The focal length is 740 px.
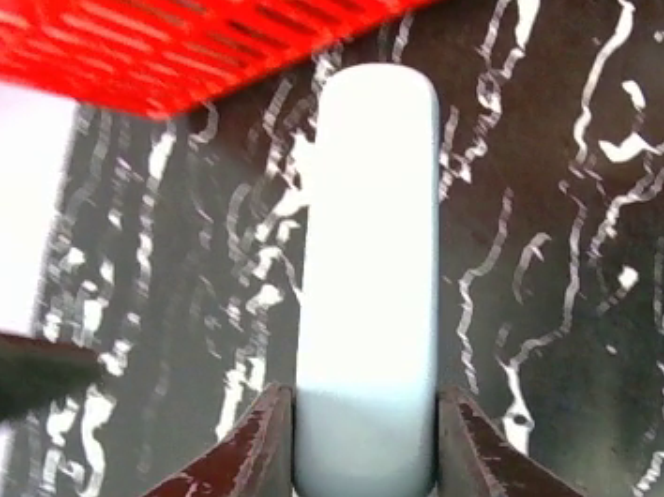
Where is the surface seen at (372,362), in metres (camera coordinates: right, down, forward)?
(0.008, 0.022, 0.139)

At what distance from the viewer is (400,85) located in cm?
16.3

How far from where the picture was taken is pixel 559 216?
0.277m

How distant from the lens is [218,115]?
0.429 m

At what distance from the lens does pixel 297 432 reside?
5.40 inches

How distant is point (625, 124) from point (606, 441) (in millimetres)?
115

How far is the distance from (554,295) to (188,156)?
0.246m

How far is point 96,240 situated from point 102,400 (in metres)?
0.105

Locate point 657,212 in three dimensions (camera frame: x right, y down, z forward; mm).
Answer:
(114, -13, 253)

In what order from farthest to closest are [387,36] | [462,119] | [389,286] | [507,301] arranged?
[387,36], [462,119], [507,301], [389,286]

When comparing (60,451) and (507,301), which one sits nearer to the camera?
(507,301)

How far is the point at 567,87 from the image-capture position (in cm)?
28.6

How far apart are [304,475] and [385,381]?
2.3 cm

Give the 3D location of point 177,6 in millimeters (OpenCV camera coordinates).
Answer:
(-64, -100, 321)

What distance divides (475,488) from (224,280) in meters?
0.312

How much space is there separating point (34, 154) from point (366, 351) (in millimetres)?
471

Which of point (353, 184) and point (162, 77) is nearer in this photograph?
point (353, 184)

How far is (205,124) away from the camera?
1.428 feet

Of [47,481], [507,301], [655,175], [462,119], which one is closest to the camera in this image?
[655,175]

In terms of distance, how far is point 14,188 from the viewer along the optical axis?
539 mm

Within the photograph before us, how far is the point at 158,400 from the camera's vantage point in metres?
0.415

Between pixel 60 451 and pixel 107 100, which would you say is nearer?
pixel 107 100

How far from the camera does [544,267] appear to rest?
0.277 m
